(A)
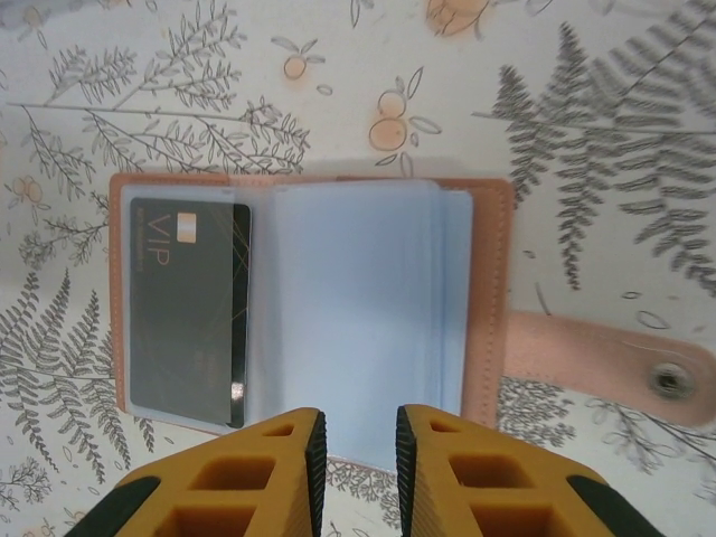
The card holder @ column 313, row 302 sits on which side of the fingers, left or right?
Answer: My answer: left.
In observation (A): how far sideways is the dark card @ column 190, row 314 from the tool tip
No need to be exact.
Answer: Probably 0.07 metres to the left.
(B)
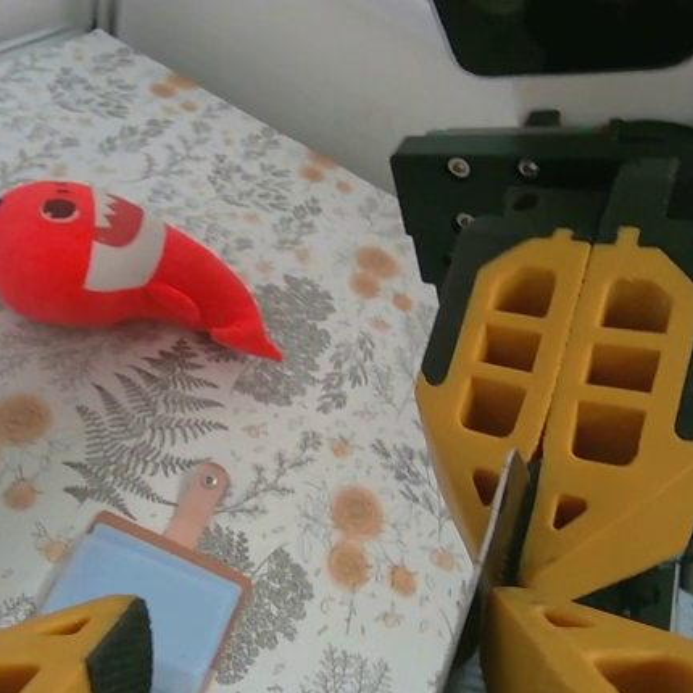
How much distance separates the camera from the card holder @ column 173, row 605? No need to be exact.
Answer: I'd estimate 0.36 metres.
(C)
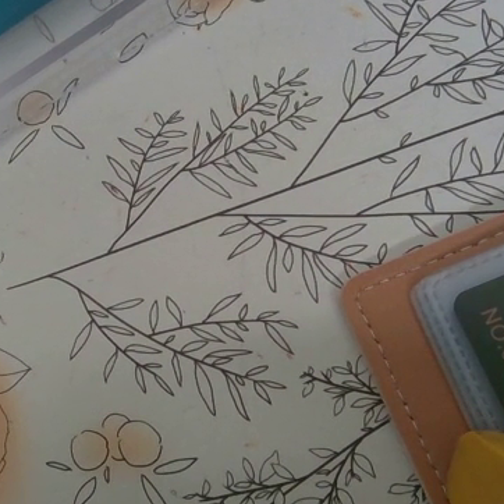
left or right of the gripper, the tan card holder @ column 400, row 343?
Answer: Hmm, right.
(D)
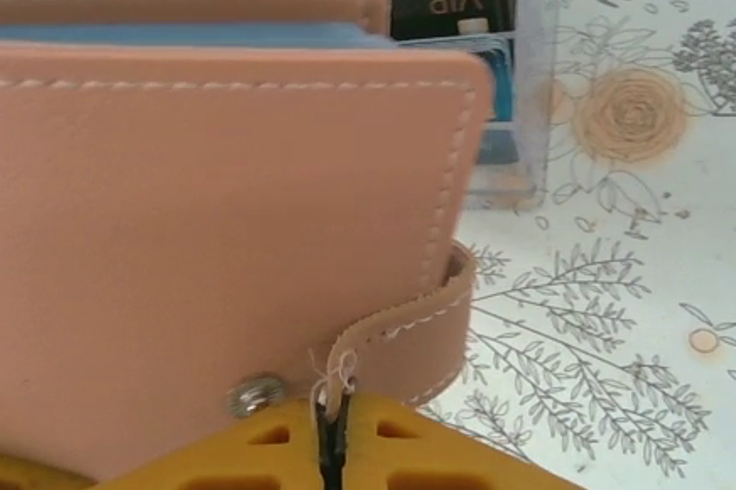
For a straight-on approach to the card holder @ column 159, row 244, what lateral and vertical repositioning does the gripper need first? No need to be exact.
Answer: Adjust 0.02 metres to the left and 0.03 metres up.
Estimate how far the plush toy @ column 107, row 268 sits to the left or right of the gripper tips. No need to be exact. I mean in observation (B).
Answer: Around 0.13 metres to the left.
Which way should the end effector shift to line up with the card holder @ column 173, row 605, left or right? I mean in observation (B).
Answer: Left, as far as I can tell.
